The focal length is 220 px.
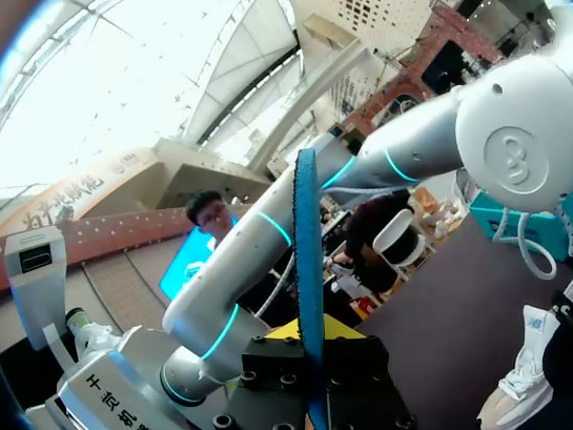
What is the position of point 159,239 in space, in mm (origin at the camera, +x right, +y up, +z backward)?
(-2092, -342, -3178)

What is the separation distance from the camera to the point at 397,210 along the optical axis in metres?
1.638

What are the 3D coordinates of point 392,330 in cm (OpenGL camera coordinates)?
(36.5, -40.5, -63.5)

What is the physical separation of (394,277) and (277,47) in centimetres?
734.7

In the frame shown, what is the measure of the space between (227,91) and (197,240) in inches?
236.03

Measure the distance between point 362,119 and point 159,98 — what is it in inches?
226.88

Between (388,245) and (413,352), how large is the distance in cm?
121.7

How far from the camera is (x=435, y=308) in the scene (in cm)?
53.0

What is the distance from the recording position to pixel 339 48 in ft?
18.330

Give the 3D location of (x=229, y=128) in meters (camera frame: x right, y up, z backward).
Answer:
(-2.016, 2.979, -7.104)

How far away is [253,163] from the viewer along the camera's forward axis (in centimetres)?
760.5

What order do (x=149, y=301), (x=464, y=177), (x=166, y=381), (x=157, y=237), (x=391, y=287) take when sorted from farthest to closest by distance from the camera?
(x=157, y=237), (x=149, y=301), (x=391, y=287), (x=464, y=177), (x=166, y=381)

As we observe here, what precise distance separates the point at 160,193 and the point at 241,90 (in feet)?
13.342

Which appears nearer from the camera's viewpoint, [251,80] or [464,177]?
[464,177]

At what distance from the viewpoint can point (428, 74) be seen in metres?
4.336

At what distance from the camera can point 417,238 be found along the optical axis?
169.9cm

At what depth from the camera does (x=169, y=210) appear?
12.824ft

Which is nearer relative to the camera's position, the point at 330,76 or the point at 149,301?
the point at 149,301

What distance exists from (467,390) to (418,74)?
7071 millimetres

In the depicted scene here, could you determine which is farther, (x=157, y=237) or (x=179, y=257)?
(x=157, y=237)

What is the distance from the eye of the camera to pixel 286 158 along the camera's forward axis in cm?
772.8

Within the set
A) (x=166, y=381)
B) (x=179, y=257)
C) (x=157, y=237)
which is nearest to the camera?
(x=166, y=381)

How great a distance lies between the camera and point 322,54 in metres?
5.926
